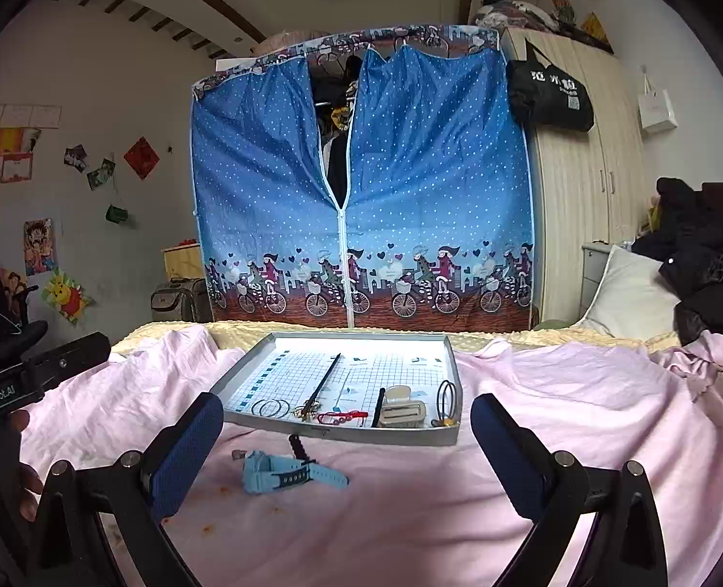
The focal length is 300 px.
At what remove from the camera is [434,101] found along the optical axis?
950 millimetres

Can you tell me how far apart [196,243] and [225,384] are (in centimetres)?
141.8

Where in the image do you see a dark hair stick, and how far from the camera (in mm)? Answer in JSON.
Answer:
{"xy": [325, 377], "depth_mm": 441}

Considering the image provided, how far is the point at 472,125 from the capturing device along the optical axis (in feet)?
3.154

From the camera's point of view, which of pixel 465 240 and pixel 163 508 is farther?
pixel 465 240

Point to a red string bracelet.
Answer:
(342, 416)

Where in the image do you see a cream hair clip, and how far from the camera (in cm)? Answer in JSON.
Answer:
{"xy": [402, 406], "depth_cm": 34.1}

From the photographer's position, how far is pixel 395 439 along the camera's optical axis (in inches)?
12.09

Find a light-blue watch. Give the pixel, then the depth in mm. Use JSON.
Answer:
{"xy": [284, 474], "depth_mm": 245}

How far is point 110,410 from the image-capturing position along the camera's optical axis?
0.299 meters

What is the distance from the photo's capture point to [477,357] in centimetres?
44.8

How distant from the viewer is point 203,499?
19.8 centimetres

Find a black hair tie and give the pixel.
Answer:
[448, 394]

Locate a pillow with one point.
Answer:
[627,293]

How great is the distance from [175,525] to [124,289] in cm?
239.2

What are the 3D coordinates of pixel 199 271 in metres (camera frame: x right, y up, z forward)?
(-0.935, 0.140, 1.536)

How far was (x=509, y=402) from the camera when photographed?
328 mm

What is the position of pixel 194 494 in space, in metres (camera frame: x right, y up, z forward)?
(-0.159, -0.191, 0.201)

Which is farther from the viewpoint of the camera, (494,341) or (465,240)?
(465,240)

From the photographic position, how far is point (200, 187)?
49.07 inches

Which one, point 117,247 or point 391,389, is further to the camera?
point 117,247

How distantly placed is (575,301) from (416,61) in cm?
122.9

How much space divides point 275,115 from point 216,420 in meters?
1.326
